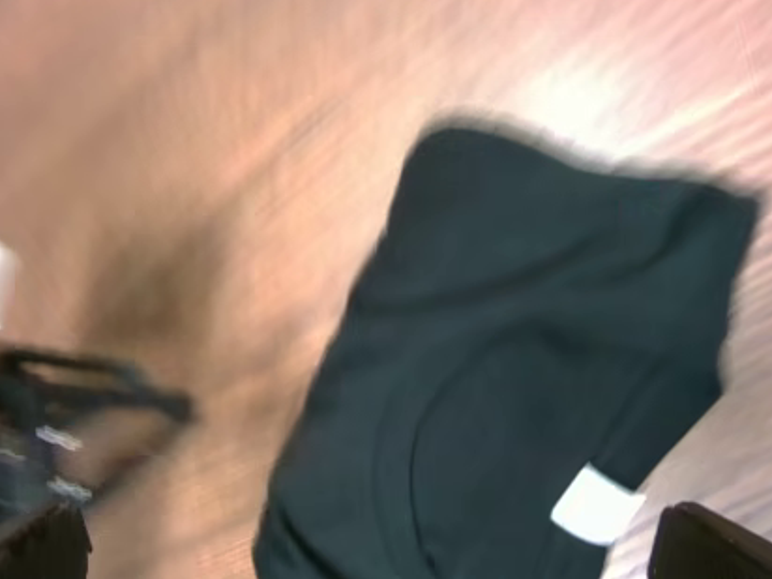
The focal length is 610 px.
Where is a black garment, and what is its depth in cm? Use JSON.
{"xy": [518, 368], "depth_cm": 29.5}
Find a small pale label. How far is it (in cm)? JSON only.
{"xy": [596, 506], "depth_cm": 28.4}
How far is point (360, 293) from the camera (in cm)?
33.0
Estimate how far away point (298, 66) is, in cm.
37.0
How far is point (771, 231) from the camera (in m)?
0.28
